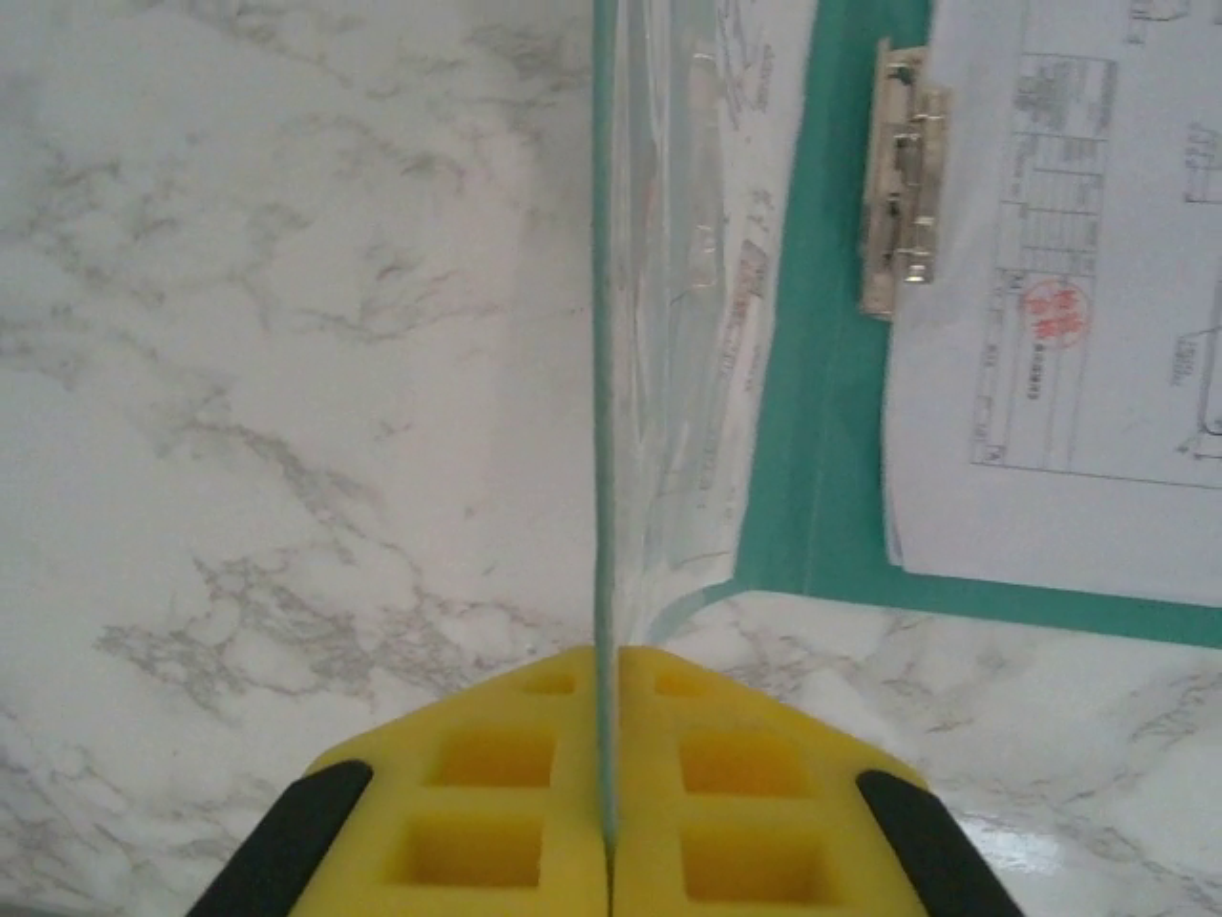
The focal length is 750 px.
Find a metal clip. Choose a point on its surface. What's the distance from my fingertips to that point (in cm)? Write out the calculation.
Where the fingertips would meet: at (615, 688), depth ≈ 9.5 cm
Metal clip: at (902, 182), depth ≈ 26.5 cm
Ahead = object depth - fingertip depth = 26.5 - 9.5 = 17.0 cm
Right of the fingertips ≈ 10.4 cm
Down from the fingertips ≈ -12.7 cm
Straight-line distance = sqrt(ahead^2 + right^2 + down^2) = sqrt(17.0^2 + 10.4^2 + (-12.7)^2) = 23.6 cm
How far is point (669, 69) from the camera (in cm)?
26.9
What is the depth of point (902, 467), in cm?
27.2
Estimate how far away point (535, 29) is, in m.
0.282
